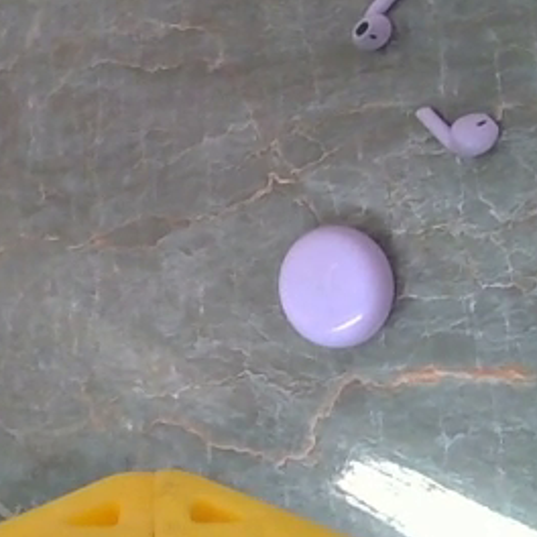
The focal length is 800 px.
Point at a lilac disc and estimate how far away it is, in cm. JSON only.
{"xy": [336, 275], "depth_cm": 31.6}
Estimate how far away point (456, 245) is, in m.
0.30
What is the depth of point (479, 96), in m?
0.30
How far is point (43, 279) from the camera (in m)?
0.48
